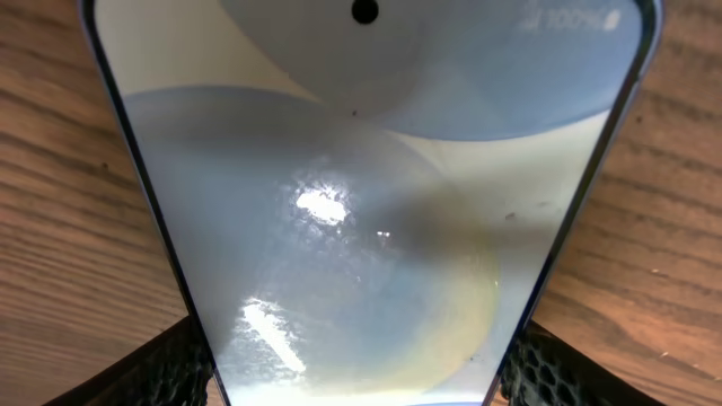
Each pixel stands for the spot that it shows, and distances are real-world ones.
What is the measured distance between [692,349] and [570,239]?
2.34 inches

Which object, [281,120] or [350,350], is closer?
[281,120]

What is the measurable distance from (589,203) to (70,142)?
10.0cm

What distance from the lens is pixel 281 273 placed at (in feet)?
0.23

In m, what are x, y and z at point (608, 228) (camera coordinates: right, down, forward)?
(0.051, 0.005, 0.076)

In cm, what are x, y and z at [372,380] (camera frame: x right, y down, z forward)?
(0.3, 4.3, 8.9)

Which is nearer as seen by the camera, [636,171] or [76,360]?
[636,171]

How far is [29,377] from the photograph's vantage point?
115 millimetres

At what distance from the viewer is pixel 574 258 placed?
0.08 metres

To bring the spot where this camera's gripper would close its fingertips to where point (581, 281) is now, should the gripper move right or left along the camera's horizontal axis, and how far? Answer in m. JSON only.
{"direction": "right", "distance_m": 0.052}

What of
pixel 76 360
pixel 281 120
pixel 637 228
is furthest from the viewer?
pixel 76 360

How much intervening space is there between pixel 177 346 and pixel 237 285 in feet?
0.07

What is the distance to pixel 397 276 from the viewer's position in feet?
0.23

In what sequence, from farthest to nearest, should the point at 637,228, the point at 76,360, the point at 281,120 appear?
the point at 76,360
the point at 637,228
the point at 281,120

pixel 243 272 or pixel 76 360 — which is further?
pixel 76 360

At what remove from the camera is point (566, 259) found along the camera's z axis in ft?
0.27

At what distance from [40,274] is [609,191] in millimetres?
128

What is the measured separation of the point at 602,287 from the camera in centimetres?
8.6

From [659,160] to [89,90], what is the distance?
0.10 m

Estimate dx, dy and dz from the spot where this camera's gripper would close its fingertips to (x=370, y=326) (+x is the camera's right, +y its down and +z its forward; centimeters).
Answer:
(0.3, -0.8, -1.7)

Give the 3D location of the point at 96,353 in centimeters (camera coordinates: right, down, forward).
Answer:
(-7.8, 4.4, 10.6)

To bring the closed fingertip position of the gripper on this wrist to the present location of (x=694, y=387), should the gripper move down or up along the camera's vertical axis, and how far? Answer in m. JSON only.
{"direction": "down", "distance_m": 0.022}

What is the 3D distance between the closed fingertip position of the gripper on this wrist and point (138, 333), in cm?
6.1

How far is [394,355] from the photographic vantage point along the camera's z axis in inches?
3.28

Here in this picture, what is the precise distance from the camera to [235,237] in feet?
0.22

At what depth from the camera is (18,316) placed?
97 mm

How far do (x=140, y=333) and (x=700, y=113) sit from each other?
13.4cm
